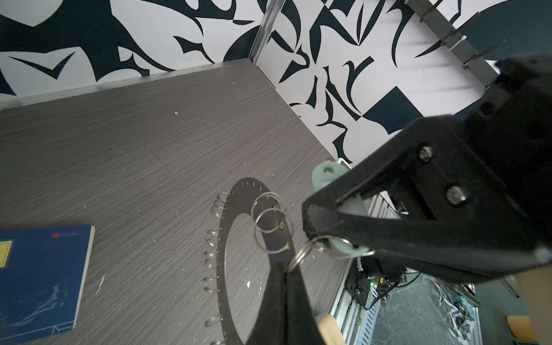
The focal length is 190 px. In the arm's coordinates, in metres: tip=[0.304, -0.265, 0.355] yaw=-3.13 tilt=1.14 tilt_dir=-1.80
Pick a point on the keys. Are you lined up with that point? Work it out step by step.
Keys: at (327, 176)
Going straight down, the gripper lands at: (190, 302)
Offset right in the picture ≈ 0.017 m
Offset up in the picture ≈ 0.045 m
Picture right, in the arm's axes = (cos(yaw), sin(yaw)) = (cos(-3.13), sin(-3.13)) = (-1.000, -0.012)
Picture up, in the arm's axes = (-sin(yaw), cos(yaw)) = (0.012, -1.000)
Move = offset right · picture right + offset up · picture up = 0.017 · (-1.000, -0.012) + 0.045 · (0.012, -1.000) = (-0.016, -0.045) m
New position = tip + move = (0.304, -0.265) + (-0.016, -0.045) = (0.288, -0.310) m
Distance to move = √((-0.016)² + (-0.045)²) = 0.048 m
Lined up (within 0.02 m)? 0.048 ≥ 0.02, so no
